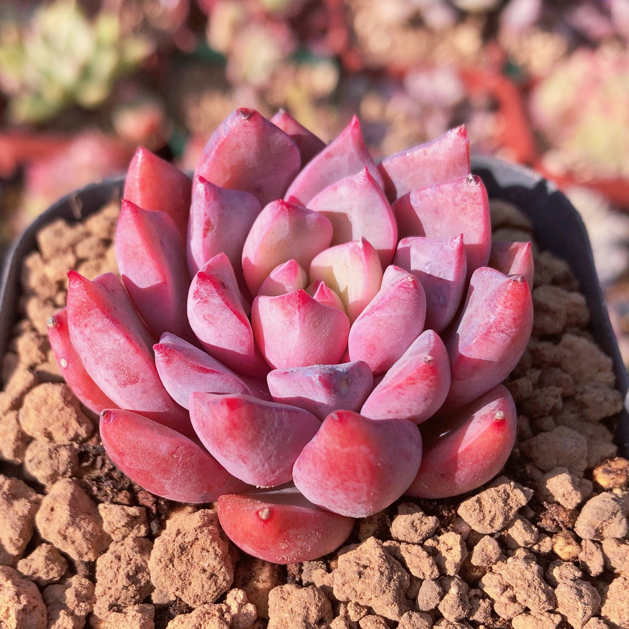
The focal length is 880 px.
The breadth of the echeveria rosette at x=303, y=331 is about 5.8 cm.
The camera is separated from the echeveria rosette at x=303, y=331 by 10.5 cm.
